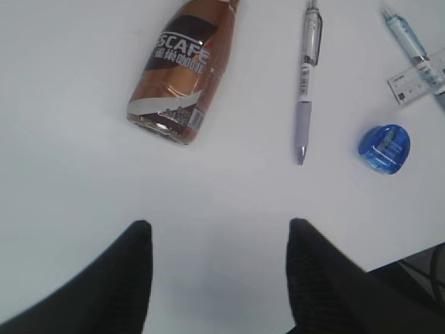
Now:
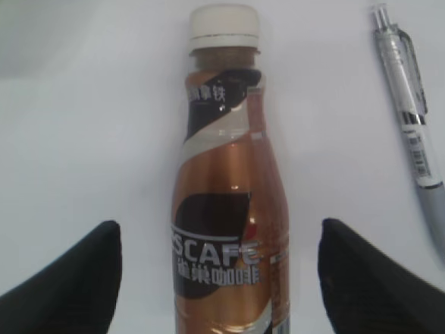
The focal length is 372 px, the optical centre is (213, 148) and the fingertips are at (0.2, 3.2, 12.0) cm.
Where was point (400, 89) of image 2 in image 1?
[308, 42]
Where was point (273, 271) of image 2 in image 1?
[209, 76]
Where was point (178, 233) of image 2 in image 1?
[166, 34]
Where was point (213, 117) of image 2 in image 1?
out of view
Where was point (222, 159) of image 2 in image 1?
[211, 5]
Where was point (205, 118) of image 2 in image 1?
out of view
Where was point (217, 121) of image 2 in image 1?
out of view
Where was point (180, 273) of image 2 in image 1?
[155, 56]
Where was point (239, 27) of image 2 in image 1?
out of view
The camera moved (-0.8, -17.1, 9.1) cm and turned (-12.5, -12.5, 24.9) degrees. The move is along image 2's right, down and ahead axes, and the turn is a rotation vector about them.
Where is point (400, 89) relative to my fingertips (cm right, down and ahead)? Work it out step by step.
Match in image 1: (308, 42)
Lens distortion: small
With the camera's turn undone = (308, 42) rotated by (12.5, 12.5, -24.9) degrees = (329, -120)
Parallax in y = -120 − 89 = -209 px
Pixels from centre = -120 − 148 = -268 px
Depth = (focal length × move down − pixels from centre × move ahead) ÷ parallax = (372 × (-17.1) − (-268) × 9.1) ÷ (-209) = (-6361.2 − (-2438.8)) ÷ (-209) = -3922.4 ÷ (-209) = 18.8 cm
Right of the camera ≈ 9.3 cm
Down from the camera ≈ -3.0 cm
From the fingertips = (right, down, depth) − fingertips = (9.3, -3.0, 18.8) − (0.2, 3.2, 12.0) = (9.1, -6.2, 6.8) cm
Would the fingertips close on that exact spot? no
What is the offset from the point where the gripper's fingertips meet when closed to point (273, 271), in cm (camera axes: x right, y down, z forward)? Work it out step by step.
Match in image 1: (209, 76)
Lens distortion: small
With the camera's turn undone = (209, 76) rotated by (12.5, 12.5, -24.9) degrees = (240, -21)
Parallax in y = -21 − 271 = -292 px
Pixels from centre = -21 − 148 = -169 px
Depth = (focal length × move down − pixels from centre × move ahead) ÷ parallax = (372 × (-17.1) − (-169) × 9.1) ÷ (-292) = (-6361.2 − (-1537.9)) ÷ (-292) = -4823.3 ÷ (-292) = 16.5 cm
Right of the camera = (x − centre x) × depth ÷ focal length = (273 − 213) × 16.5 ÷ 372 = 2.7 cm
Down from the camera = (y − centre y) × depth ÷ focal length = (271 − 148) × 16.5 ÷ 372 = 5.5 cm
From the fingertips = (right, down, depth) − fingertips = (2.7, 5.5, 16.5) − (0.2, 3.2, 12.0) = (2.5, 2.3, 4.5) cm
Would the fingertips close on that exact spot? no
